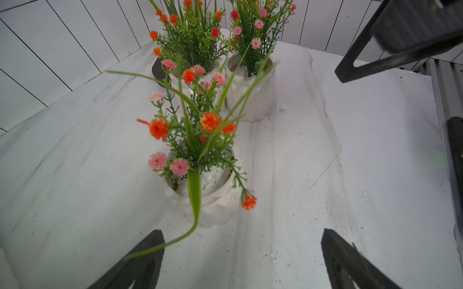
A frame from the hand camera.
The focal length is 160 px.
### Compared with the orange-flowered potted gypsophila at column 192, row 37, which side is the white pot at column 262, row 96 on in the image, left or right?
right

### Which way in the image should the gripper move, vertically, to back off from the white pot at column 262, row 96? Reply with up or down.
down

### Tell me if the white pot at column 262, row 96 is up or down from the orange-flowered potted gypsophila at column 192, row 37 in this photo.
down

### Say the robot moves its gripper 35 centimetres forward in the direction it's pointing. Would the fingertips end up past where they'd be level with the orange-flowered potted gypsophila at column 192, row 37? Return a boolean.
true

